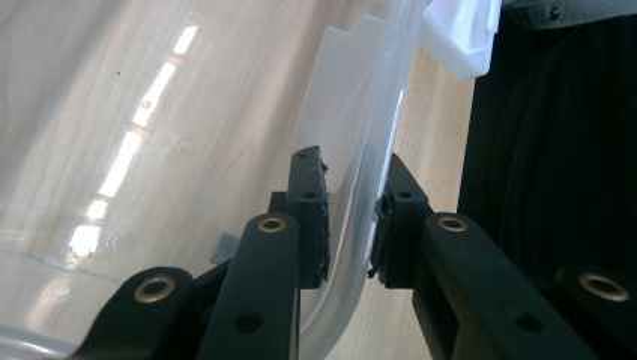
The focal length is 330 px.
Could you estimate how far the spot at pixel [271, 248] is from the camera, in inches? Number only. 2.7
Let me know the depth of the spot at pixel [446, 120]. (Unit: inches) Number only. 8.2
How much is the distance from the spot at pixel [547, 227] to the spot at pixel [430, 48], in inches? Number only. 6.1
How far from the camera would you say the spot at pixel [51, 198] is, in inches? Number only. 5.9
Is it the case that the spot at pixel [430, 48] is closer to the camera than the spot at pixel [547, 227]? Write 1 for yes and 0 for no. 1
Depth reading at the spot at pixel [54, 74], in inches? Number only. 6.5
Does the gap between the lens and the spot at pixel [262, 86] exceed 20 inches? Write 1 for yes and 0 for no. 0
